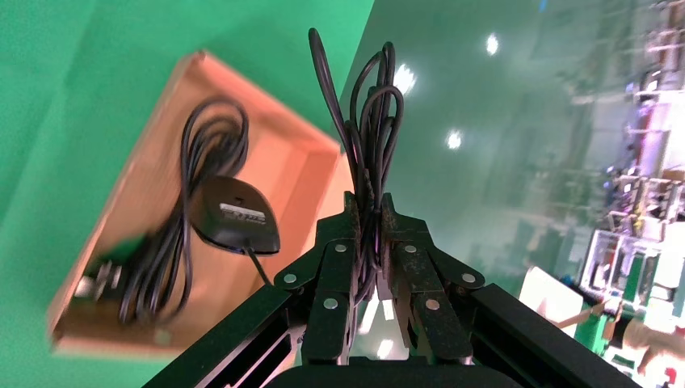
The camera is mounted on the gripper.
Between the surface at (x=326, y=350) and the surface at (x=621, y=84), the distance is 13 feet.
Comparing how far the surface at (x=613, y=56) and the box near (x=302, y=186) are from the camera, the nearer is the box near (x=302, y=186).
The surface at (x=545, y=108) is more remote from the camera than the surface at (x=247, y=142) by 7 feet.
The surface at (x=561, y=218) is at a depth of 9 feet.
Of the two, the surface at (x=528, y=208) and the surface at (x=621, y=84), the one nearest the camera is the surface at (x=528, y=208).
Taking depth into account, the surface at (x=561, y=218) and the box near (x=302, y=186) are 10 feet apart.
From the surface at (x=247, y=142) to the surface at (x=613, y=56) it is 12 feet.
